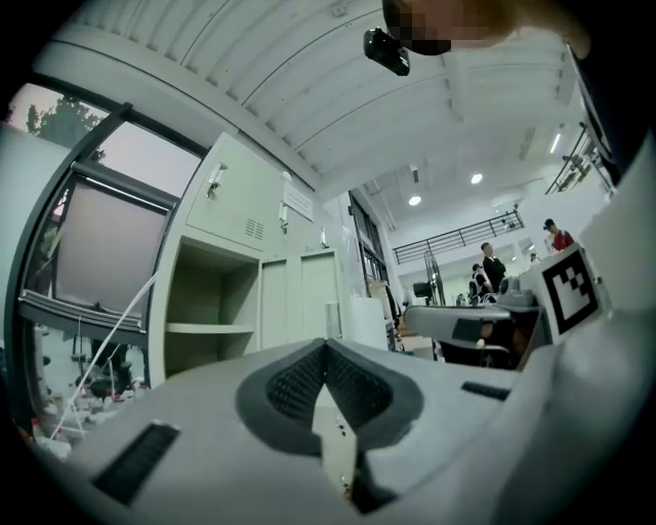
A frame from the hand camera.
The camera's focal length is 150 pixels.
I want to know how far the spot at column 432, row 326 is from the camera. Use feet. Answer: 0.4 ft.
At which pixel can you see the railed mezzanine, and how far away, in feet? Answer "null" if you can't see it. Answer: column 462, row 235, 16.2 ft
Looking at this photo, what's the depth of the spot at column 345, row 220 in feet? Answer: 8.4 ft.
